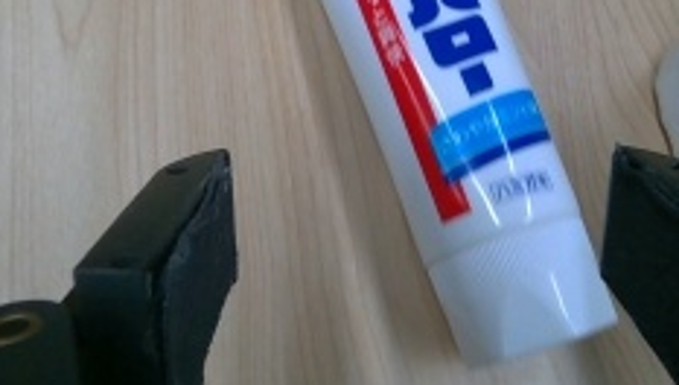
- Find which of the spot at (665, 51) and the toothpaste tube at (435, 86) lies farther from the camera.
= spot at (665, 51)
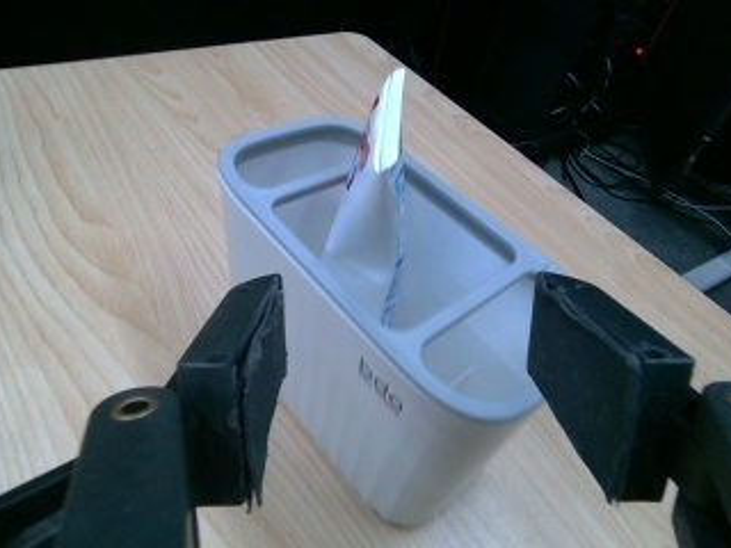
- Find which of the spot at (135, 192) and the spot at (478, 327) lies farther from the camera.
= spot at (135, 192)
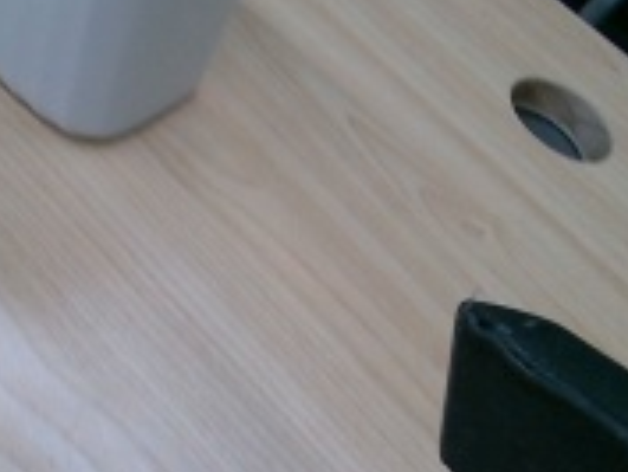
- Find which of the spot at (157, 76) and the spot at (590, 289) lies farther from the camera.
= spot at (590, 289)
